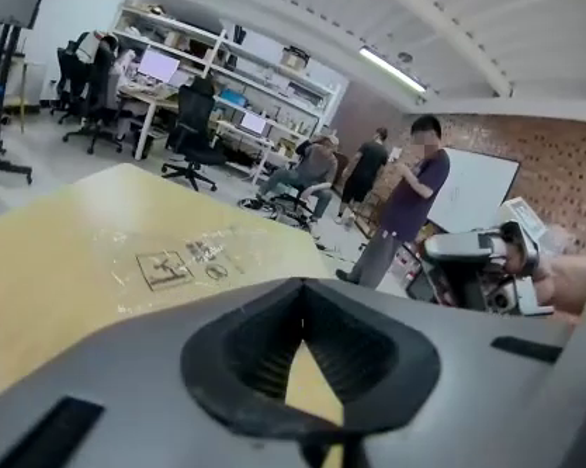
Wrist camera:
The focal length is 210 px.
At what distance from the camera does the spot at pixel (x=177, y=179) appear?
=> About 212.1 cm.
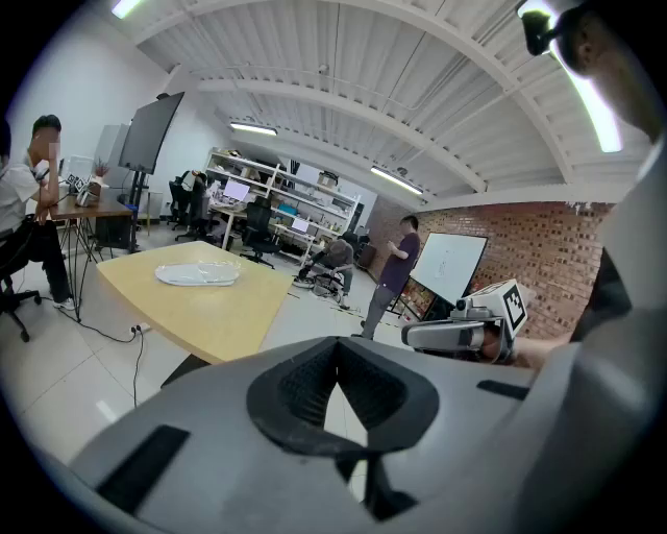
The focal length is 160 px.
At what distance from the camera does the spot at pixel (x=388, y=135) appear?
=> About 217.3 cm.
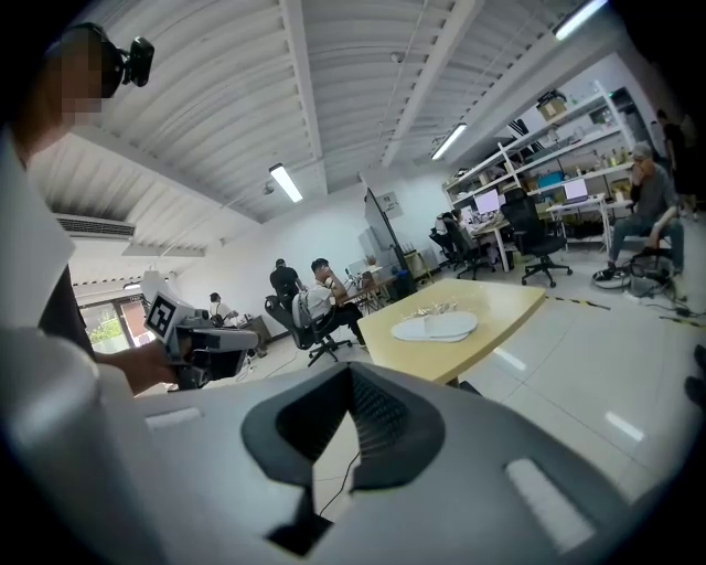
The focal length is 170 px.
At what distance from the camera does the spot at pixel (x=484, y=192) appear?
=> About 263.3 cm.
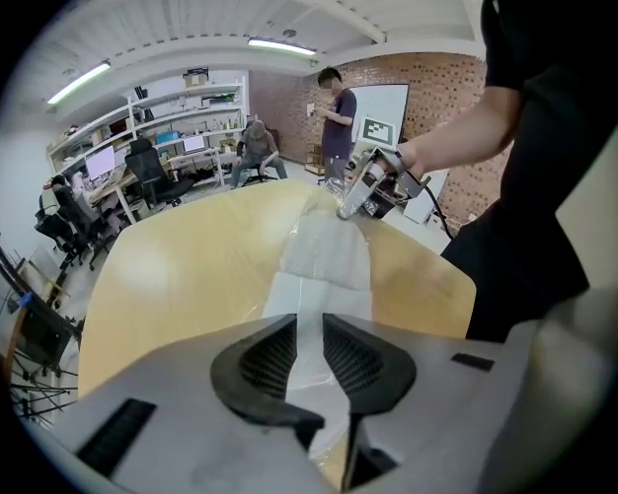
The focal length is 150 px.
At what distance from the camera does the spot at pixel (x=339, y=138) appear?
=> About 122.9 cm.
